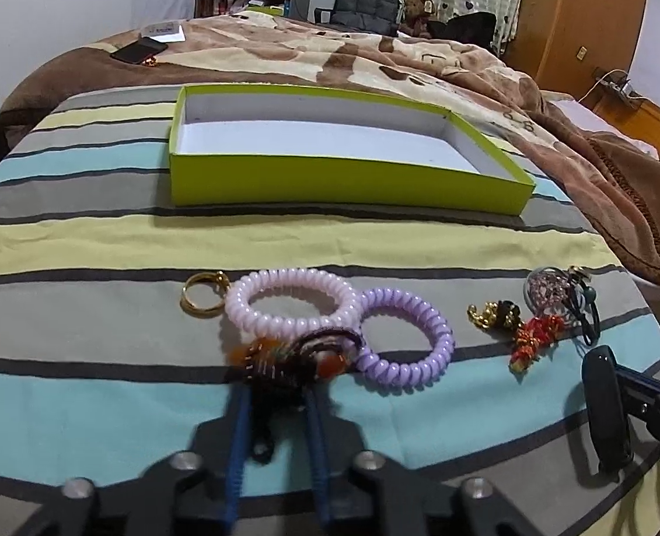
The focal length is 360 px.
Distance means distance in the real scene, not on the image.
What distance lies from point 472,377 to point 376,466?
3.70 inches

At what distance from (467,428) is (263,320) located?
0.095 meters

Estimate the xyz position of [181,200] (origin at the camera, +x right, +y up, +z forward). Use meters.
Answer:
(-0.083, 0.040, 0.190)

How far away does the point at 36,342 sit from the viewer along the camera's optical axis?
0.111 meters

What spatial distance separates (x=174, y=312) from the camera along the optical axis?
14.0 cm

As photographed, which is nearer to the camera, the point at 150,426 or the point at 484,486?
the point at 484,486

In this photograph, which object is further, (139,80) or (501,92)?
(501,92)

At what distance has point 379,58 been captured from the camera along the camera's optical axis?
945 millimetres

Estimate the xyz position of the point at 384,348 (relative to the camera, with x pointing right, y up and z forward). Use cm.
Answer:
(2.4, -3.4, 15.0)

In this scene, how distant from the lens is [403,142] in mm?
326

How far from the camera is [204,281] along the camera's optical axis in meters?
0.156

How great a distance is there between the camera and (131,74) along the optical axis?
552 mm

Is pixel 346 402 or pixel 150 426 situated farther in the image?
pixel 346 402

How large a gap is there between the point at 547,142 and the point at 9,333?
1.109 metres

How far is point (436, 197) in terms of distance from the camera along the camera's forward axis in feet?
0.786

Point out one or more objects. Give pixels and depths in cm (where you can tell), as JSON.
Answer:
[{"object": "purple coil bracelet", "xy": [403, 345]}, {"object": "pink coil bracelet", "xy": [289, 301]}, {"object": "lime-green box", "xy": [339, 179], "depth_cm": 21.0}, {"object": "gold ring", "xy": [203, 294]}, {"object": "dark beaded bracelet", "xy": [292, 360]}]

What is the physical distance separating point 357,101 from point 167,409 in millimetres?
317

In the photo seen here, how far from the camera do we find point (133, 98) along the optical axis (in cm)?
31.7
